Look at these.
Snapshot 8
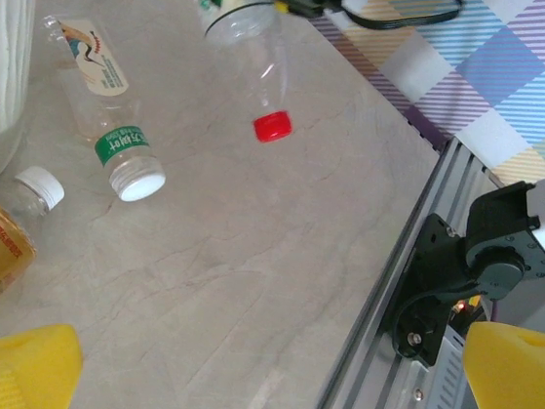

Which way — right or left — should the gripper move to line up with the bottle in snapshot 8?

left

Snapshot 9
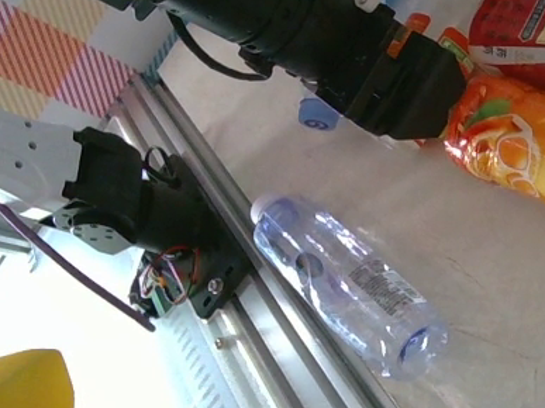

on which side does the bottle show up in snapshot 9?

right

